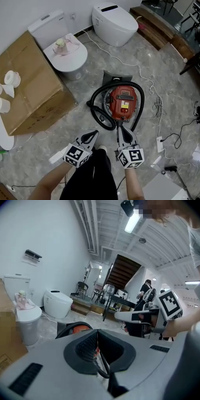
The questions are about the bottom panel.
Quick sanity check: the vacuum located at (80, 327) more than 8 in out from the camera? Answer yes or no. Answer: Yes
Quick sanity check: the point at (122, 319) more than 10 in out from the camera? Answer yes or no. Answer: No
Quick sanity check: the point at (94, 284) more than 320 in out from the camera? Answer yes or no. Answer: No
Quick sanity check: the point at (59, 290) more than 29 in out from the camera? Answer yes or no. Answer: Yes
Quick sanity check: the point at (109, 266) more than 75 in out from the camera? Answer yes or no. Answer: Yes
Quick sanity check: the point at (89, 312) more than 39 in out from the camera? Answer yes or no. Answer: Yes
